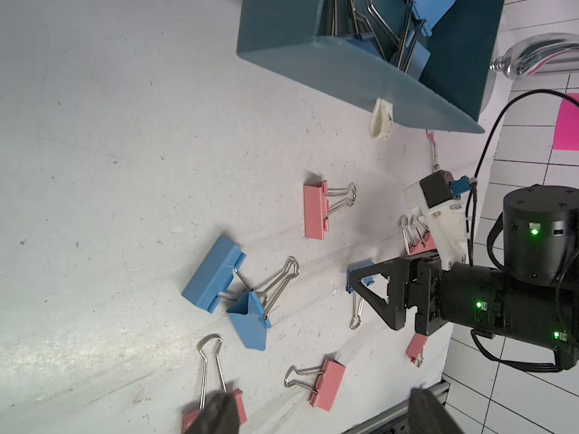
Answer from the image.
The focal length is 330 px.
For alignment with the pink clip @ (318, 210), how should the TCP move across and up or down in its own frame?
It's 0.2 inches right and 2.0 inches down.

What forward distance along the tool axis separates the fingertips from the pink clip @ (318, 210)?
The pink clip @ (318, 210) is 8.9 inches ahead.

